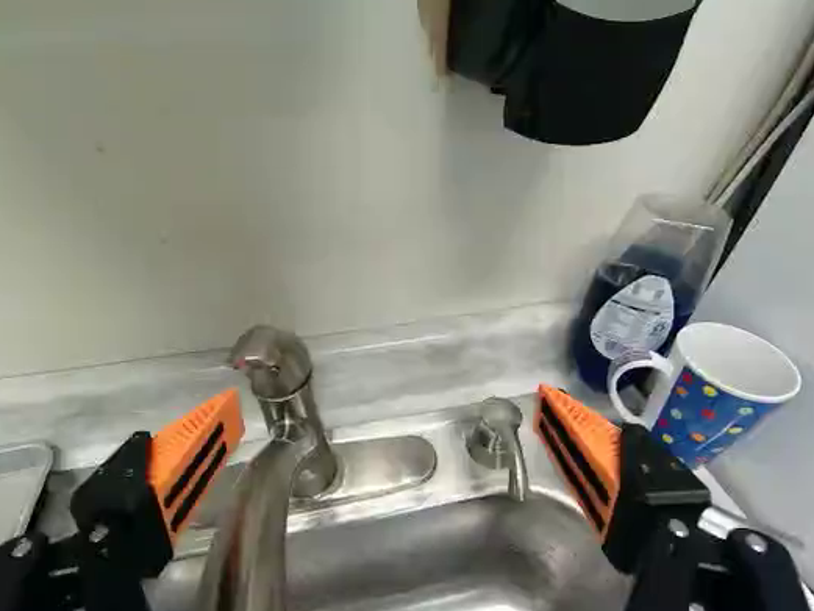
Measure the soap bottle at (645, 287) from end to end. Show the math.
Physical size ≈ 21.2 cm
Endpoints: (593, 388), (692, 200)
Size in the image = sqrt((692 - 593)^2 + (388 - 200)^2) = 212 px
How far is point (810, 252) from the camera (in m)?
0.282
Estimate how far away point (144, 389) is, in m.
0.371
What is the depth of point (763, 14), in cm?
26.4
